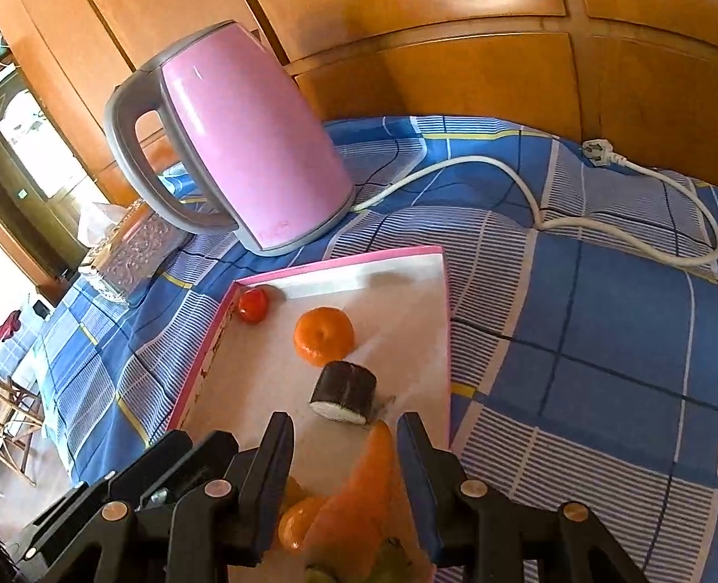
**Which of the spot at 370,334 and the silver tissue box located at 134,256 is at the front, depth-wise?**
The spot at 370,334 is nearer.

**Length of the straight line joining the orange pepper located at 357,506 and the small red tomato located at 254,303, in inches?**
Looks like 8.0 in.

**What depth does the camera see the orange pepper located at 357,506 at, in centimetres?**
I'd say 12.2 cm.

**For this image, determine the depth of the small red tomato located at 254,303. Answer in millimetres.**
Roughly 288 mm from the viewpoint.

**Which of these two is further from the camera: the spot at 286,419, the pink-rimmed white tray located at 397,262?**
The pink-rimmed white tray located at 397,262 is farther.

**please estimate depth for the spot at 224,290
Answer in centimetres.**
About 35.5 cm from the camera.

